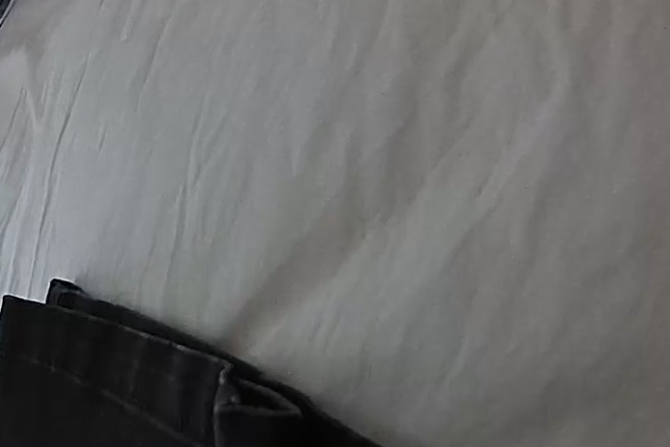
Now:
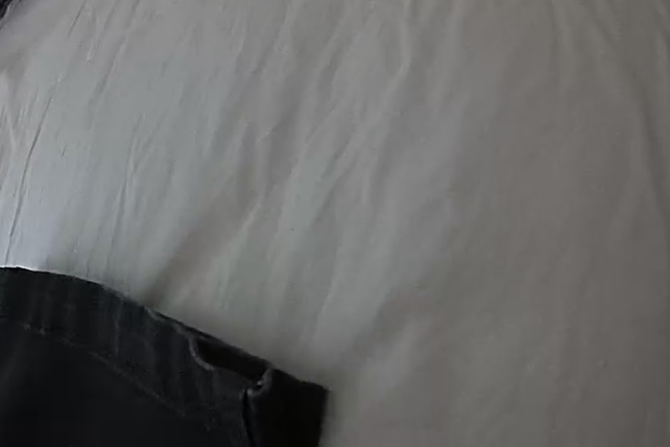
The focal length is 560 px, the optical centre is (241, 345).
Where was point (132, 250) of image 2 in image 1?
[199, 271]
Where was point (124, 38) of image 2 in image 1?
[169, 14]
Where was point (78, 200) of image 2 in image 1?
[123, 198]
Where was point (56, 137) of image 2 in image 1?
[89, 122]
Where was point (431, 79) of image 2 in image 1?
[595, 103]
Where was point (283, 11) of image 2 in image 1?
out of view
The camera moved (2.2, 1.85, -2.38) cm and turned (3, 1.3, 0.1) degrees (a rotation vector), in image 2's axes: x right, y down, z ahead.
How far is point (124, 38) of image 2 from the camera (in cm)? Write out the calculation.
Same point in image 1: (169, 14)
Lens distortion: too large to triangulate
Depth ≈ 25.1 cm
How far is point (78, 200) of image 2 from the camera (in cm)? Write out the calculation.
Same point in image 1: (123, 198)
Lens distortion: too large to triangulate
Depth ≈ 24.2 cm
